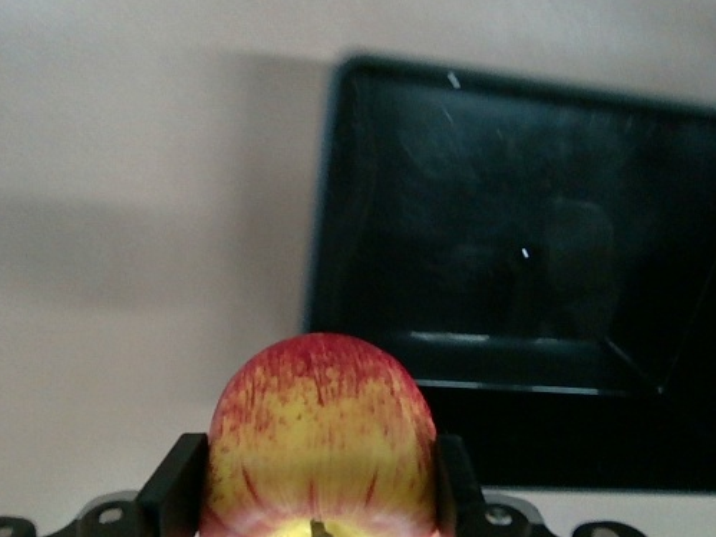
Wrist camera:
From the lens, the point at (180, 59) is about 32 centimeters away.
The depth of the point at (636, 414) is 44 centimeters.
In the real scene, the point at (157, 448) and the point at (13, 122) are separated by 25 centimeters, point to point.
